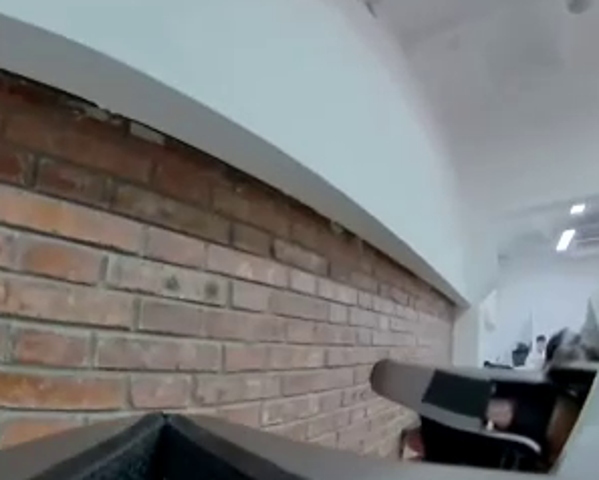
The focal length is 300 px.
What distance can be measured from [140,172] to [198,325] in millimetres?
277

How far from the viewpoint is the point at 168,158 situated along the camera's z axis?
0.49 metres

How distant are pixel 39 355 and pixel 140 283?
0.18m

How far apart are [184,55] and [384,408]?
128.6cm

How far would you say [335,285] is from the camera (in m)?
0.90

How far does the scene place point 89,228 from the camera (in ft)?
1.15

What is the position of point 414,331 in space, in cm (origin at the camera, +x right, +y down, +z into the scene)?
(57.2, 42.5, 153.6)

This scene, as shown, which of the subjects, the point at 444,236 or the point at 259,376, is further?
the point at 444,236

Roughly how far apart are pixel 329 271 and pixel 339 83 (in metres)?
0.50

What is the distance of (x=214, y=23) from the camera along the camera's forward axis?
44.8cm

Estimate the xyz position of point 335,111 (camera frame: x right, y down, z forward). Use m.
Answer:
(0.097, -0.297, 0.739)

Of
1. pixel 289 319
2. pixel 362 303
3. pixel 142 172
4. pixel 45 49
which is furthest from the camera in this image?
pixel 362 303

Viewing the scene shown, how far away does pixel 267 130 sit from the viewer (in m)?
0.50

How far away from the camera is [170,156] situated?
0.49 metres

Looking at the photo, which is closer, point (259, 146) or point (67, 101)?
point (67, 101)

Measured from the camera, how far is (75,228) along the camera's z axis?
33.2 centimetres

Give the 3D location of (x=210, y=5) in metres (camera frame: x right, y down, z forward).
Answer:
(-0.115, -0.410, 0.453)

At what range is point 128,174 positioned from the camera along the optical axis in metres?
0.42

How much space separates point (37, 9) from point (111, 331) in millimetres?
429

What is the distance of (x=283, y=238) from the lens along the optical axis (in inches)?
28.32

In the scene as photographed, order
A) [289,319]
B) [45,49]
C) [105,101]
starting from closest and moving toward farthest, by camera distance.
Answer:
[45,49] < [105,101] < [289,319]

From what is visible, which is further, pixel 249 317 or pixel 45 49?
pixel 249 317

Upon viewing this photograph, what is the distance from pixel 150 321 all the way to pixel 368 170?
0.65 meters
